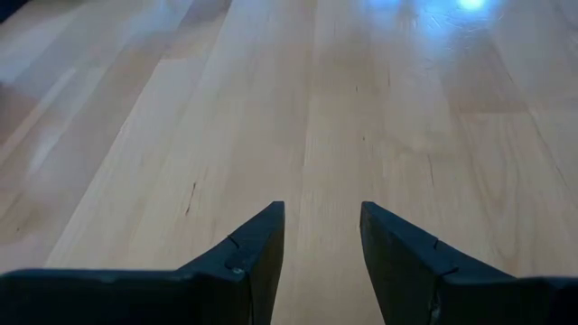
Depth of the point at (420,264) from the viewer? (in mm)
Around 63 millimetres.
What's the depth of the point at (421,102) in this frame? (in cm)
It's 19.8 centimetres away.
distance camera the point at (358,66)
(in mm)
Approximately 227 millimetres.
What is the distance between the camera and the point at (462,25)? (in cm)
Roughly 24.4 centimetres.
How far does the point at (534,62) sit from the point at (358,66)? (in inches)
The distance is about 4.9 inches.
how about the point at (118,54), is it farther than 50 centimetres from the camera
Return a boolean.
false
